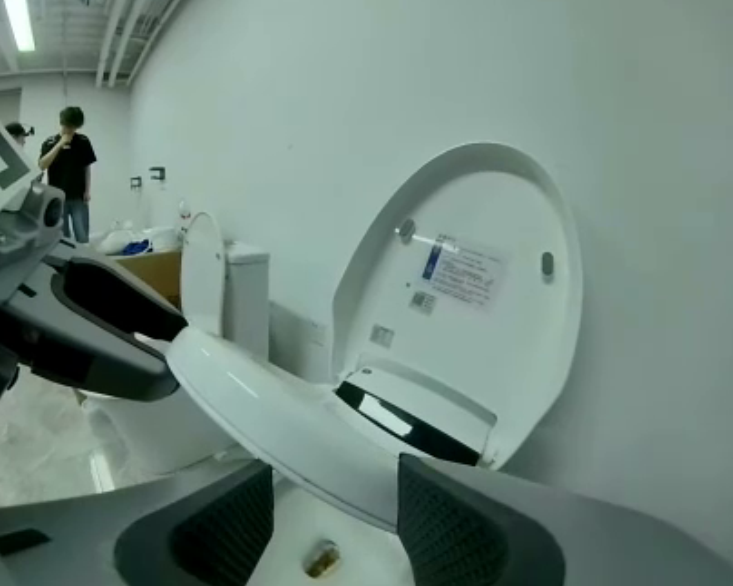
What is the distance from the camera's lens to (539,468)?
0.514 m

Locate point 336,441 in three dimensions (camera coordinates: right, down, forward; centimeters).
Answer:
(-1.1, 6.2, 10.3)

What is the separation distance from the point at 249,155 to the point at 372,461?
1.243 metres

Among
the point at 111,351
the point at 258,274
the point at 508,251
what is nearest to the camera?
the point at 111,351

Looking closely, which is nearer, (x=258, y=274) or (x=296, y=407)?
(x=296, y=407)

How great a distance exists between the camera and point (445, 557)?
0.215 feet

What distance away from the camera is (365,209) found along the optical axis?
0.736 metres

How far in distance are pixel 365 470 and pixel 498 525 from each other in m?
0.061

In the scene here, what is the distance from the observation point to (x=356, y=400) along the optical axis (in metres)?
0.519

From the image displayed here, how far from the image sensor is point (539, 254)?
44.0cm

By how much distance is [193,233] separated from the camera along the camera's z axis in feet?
2.609

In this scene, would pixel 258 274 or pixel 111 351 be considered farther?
pixel 258 274

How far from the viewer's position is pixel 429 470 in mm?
89

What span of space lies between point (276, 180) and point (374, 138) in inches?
17.30

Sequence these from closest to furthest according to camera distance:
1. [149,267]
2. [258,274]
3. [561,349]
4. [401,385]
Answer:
[561,349] < [401,385] < [258,274] < [149,267]

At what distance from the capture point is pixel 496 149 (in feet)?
1.501

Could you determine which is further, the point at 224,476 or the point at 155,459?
the point at 155,459

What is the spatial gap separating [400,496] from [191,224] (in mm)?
980

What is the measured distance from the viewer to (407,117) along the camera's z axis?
622 mm

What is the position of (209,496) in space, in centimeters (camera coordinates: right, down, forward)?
(-4.3, 5.6, 5.6)

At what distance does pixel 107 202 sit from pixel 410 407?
4711 mm

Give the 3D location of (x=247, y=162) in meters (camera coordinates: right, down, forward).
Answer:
(-0.488, -0.566, 1.053)

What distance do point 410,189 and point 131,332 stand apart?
0.506 meters
